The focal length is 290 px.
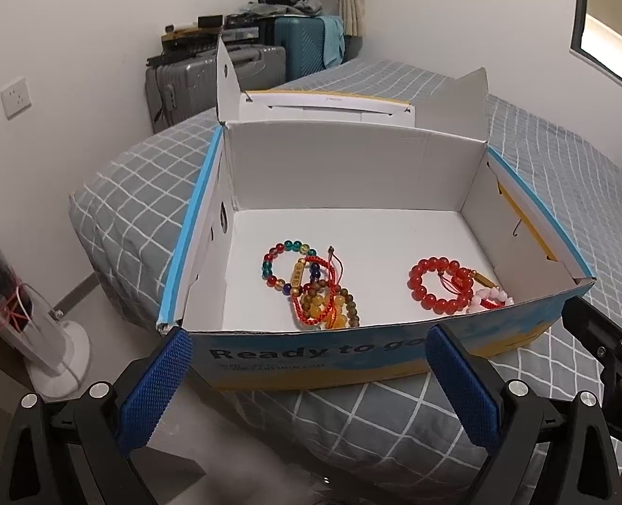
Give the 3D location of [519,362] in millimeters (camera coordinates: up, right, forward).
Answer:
(-116, 220, 233)

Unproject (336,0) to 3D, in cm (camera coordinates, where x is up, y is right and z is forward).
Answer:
(113.1, 12.0, 94.2)

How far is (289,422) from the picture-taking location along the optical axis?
247 millimetres

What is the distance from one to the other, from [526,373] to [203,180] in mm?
353

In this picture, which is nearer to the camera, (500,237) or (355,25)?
(500,237)

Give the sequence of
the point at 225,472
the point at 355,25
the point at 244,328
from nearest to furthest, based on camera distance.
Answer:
the point at 244,328 < the point at 225,472 < the point at 355,25

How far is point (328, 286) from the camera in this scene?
27.7 centimetres

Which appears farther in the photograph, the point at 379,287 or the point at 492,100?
the point at 492,100

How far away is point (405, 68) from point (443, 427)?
4.320ft

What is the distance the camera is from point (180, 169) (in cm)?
42.1

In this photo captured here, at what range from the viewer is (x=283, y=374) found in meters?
0.183

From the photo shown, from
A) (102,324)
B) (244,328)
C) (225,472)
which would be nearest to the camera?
(244,328)

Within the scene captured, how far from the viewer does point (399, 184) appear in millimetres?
357

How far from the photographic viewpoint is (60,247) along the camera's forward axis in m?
0.712

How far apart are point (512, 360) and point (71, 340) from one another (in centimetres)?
111.7

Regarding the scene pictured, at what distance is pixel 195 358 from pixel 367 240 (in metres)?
0.243

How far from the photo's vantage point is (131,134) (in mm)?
781

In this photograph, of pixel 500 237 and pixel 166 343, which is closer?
pixel 166 343

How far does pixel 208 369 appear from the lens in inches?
6.54

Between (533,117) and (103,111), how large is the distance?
5.260ft

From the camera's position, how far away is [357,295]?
0.286 m

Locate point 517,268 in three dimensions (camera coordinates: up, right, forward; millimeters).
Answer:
(-19, 241, 279)

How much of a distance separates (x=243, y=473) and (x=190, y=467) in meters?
0.139
